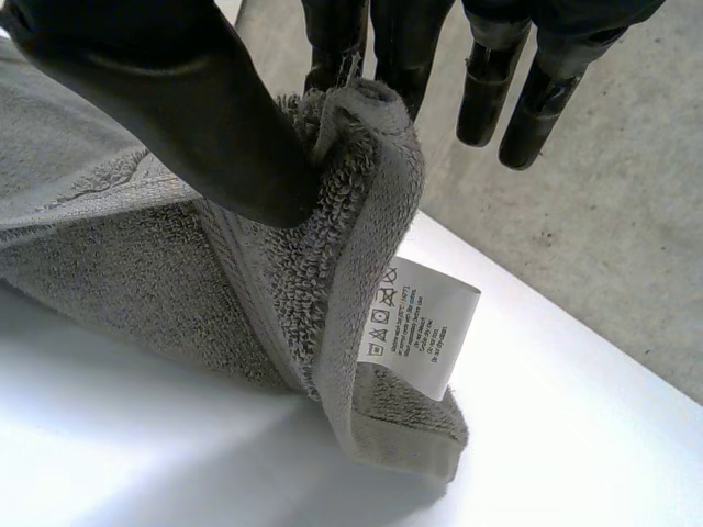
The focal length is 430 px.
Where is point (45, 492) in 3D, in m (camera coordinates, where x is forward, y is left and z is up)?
(0.172, 0.121, -0.093)

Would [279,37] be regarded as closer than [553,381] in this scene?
No

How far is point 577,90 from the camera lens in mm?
582

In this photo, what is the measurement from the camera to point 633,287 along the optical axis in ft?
1.86

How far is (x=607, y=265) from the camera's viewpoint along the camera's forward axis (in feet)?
1.91

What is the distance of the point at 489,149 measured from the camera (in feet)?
2.16

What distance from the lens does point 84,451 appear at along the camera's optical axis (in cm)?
18.9

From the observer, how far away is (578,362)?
19.31 inches

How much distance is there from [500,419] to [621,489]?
115 mm

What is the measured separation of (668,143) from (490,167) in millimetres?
221

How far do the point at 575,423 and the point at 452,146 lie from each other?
44.9 centimetres

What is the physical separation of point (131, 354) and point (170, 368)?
0.02m

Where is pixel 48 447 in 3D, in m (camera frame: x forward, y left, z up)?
(0.185, 0.129, -0.081)

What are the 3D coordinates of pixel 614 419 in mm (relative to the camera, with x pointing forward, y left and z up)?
(424, -264, -159)

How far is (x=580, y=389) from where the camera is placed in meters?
0.45

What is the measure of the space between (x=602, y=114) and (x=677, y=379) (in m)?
0.36

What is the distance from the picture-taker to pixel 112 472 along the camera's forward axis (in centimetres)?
18.7

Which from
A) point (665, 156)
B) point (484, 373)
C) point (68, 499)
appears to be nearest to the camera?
point (68, 499)

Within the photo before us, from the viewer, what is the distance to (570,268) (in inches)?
24.01

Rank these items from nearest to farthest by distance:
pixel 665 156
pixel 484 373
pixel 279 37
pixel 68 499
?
pixel 68 499 < pixel 484 373 < pixel 665 156 < pixel 279 37

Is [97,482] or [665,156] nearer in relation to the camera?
[97,482]

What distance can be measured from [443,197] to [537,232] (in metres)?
0.16

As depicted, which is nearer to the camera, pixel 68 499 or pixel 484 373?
pixel 68 499
